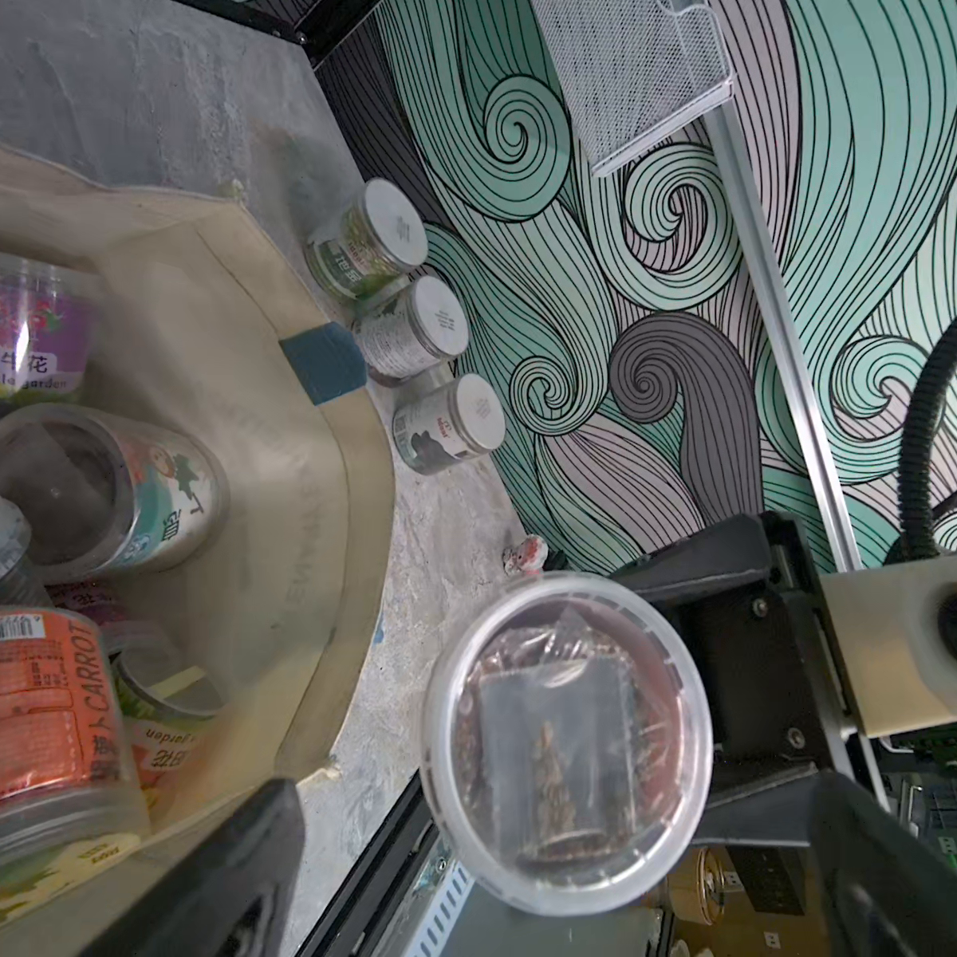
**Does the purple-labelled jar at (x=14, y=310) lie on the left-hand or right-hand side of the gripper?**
left

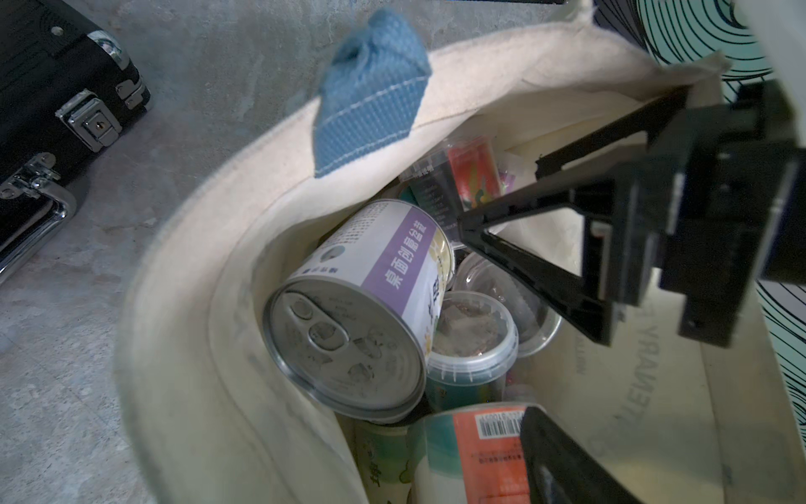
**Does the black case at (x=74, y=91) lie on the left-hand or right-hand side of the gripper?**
left

